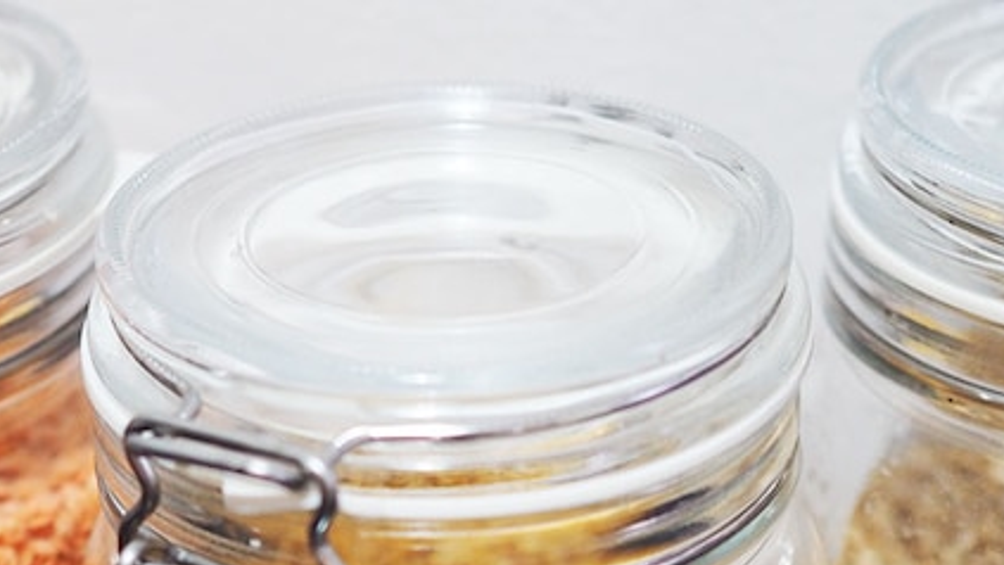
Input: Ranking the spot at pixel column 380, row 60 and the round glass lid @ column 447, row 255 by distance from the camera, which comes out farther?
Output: That would be the spot at pixel column 380, row 60.
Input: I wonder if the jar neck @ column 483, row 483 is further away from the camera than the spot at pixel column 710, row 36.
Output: no
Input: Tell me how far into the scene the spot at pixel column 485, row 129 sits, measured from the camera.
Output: Roughly 52.6 centimetres.
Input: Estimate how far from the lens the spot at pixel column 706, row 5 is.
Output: Somewhere near 57.2 centimetres.
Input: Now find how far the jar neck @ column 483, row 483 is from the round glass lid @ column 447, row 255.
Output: The distance is about 5.7 centimetres.
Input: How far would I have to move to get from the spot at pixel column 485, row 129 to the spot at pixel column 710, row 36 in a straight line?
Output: Just about 6.8 centimetres.
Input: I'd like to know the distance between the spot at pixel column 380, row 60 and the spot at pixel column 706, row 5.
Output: It's about 5.8 centimetres.
